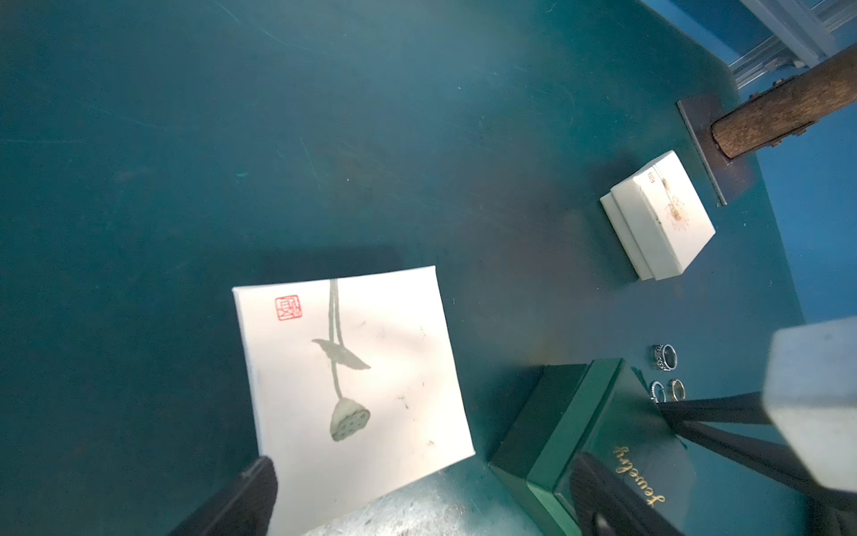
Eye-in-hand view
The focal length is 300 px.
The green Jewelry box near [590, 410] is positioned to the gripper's right.
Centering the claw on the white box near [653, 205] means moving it 0.187m right and 0.030m up.
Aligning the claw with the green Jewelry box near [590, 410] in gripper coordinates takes 0.088m right and 0.040m down.
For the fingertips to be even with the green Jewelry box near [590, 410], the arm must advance 0.051m.
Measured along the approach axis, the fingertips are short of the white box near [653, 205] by 0.183m.
